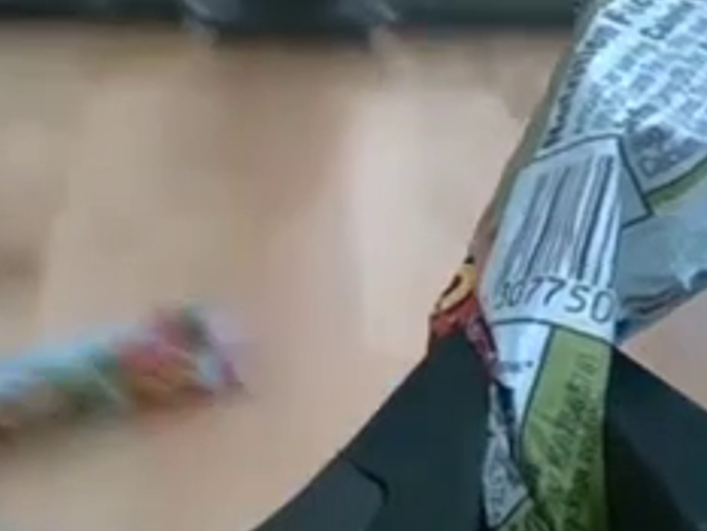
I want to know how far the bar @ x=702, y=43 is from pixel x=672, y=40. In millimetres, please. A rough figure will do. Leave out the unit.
4
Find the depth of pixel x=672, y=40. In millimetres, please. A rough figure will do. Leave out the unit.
115
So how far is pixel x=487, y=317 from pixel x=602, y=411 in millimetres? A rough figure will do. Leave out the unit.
17
